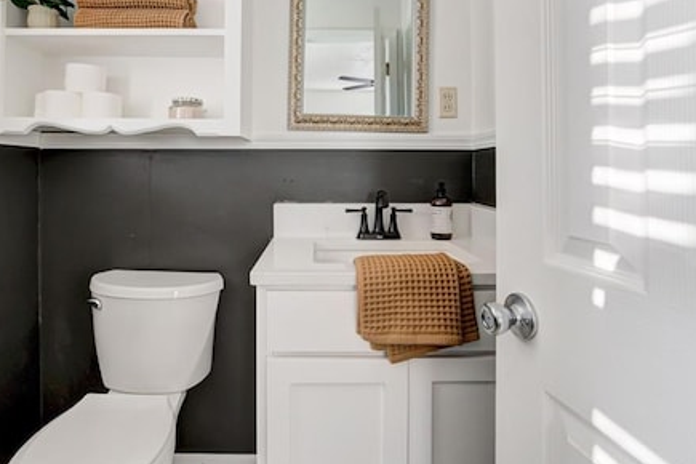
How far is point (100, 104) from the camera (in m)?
1.48
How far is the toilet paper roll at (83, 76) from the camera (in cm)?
150.9
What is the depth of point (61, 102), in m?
1.47
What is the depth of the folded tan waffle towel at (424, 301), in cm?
117.1
